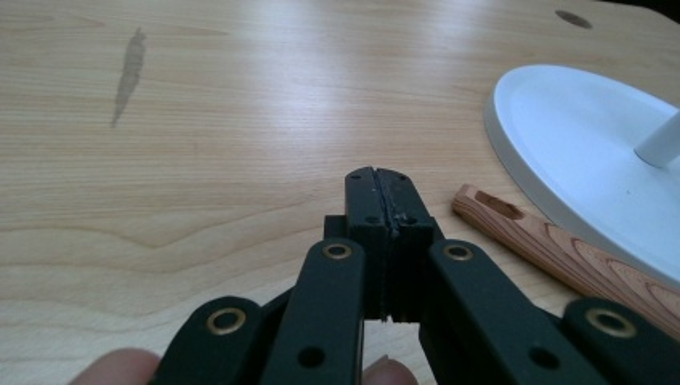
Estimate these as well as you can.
> Range to the spot at (x=64, y=166)?
About 13.8 centimeters
> Given the spot at (x=566, y=58) and the spot at (x=384, y=53), return the one closer to the camera.
The spot at (x=384, y=53)
> How far back from the spot at (x=79, y=291) is the spot at (x=60, y=159) along the optical axis?
About 3.0 centimeters
> Judging from the image, how far is the spot at (x=60, y=159) from the spot at (x=566, y=58)?
About 40.1 centimeters
> Depth ordering question: the spot at (x=420, y=161) in front of the spot at (x=632, y=109) relative to the camera? Reply YES or NO.
YES
